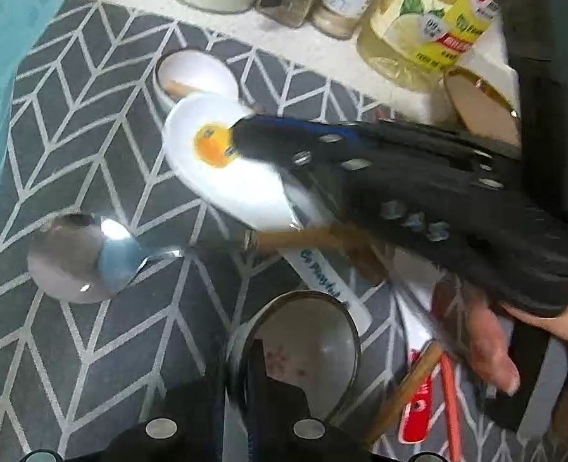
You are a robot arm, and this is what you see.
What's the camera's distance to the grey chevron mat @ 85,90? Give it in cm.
18.4 cm
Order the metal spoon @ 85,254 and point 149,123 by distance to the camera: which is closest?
the metal spoon @ 85,254
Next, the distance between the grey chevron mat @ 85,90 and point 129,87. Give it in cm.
2.5 cm
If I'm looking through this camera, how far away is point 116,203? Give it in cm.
16.5 cm
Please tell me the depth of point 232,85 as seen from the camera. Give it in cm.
21.4 cm
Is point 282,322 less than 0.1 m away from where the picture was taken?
no
